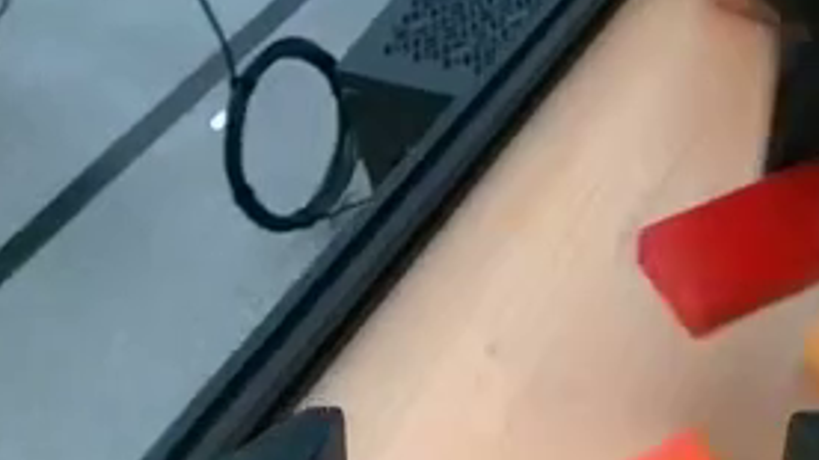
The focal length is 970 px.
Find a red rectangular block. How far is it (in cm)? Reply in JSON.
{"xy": [758, 244], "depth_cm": 25.6}
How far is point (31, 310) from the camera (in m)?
1.50
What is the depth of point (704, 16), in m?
0.41
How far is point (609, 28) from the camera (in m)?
0.41
